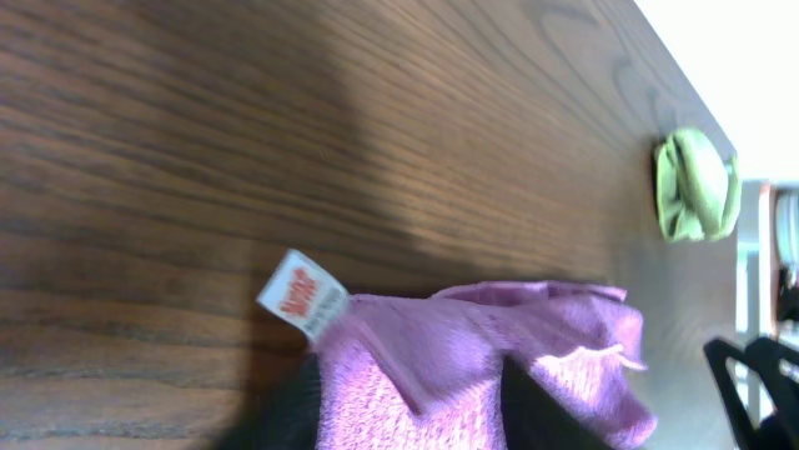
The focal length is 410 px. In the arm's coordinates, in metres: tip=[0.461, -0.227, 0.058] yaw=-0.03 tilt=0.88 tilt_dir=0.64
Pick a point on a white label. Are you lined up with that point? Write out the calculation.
White label: at (303, 294)
Where the gripper would land if lowered straight down: (275, 327)
Gap right in the image ≈ 0.012 m
Gap up in the image ≈ 0.011 m
Image right, in the arm's axes = (cos(yaw), sin(yaw)) = (cos(-0.03), sin(-0.03)) = (1.000, -0.030)
Image up, in the arm's axes = (-sin(yaw), cos(yaw)) = (0.030, 1.000)
Move = gap right × image right + gap up × image up = 0.012 × (1.000, -0.030) + 0.011 × (0.030, 1.000) = (0.012, 0.011) m
New position = tip + move = (0.461, -0.227) + (0.012, 0.011) = (0.473, -0.216) m
Distance to move = √(0.012² + 0.011²) = 0.016 m
Lined up (within 0.02 m)? 0.016 < 0.02, so yes
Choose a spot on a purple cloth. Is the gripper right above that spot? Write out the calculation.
Purple cloth: at (412, 351)
Where the gripper would land if lowered straight down: (275, 327)
Gap right in the image ≈ 0.045 m
Gap up in the image ≈ -0.011 m
Image right, in the arm's axes = (cos(yaw), sin(yaw)) = (cos(-0.03), sin(-0.03)) = (1.000, -0.030)
Image up, in the arm's axes = (-sin(yaw), cos(yaw)) = (0.030, 1.000)
Move = gap right × image right + gap up × image up = 0.045 × (1.000, -0.030) + (-0.011) × (0.030, 1.000) = (0.045, -0.012) m
New position = tip + move = (0.461, -0.227) + (0.045, -0.012) = (0.506, -0.239) m
Distance to move = √(0.045² + (-0.012)²) = 0.047 m
Lined up (within 0.02 m)? 0.047 ≥ 0.02, so no
